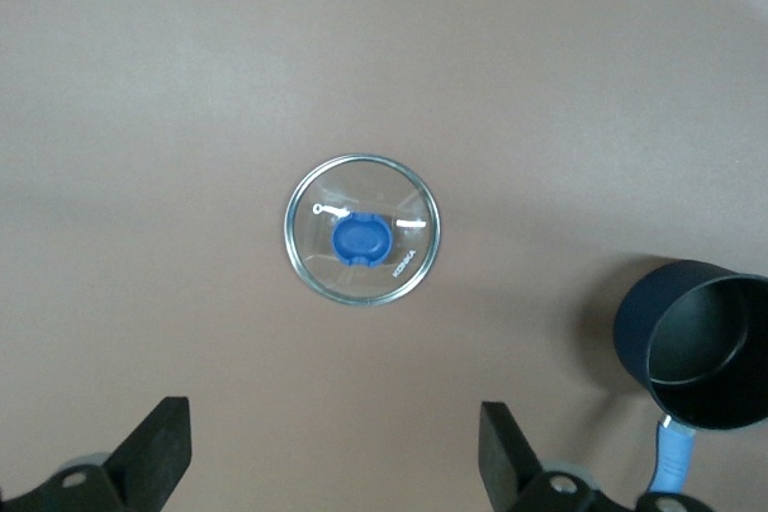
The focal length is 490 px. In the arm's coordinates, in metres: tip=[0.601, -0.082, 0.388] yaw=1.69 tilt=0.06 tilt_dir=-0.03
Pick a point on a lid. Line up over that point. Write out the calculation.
Lid: at (364, 231)
Spot straight below the gripper: (359, 254)
Error right in the picture ≈ 0.005 m
Error up in the picture ≈ 0.024 m
Picture right, in the arm's axes = (cos(yaw), sin(yaw)) = (cos(1.69), sin(1.69)) = (-0.119, 0.993)
Picture up, in the arm's axes = (-sin(yaw), cos(yaw)) = (-0.993, -0.119)
Move = error right × picture right + error up × picture up = 0.005 × (-0.119, 0.993) + 0.024 × (-0.993, -0.119) = (-0.024, 0.002) m
New position = tip + move = (0.601, -0.082) + (-0.024, 0.002) = (0.577, -0.080) m
Distance to move = √((-0.024)² + 0.002²) = 0.024 m
Lined up to begin with (within 0.02 m)? 0.024 ≥ 0.02, so no
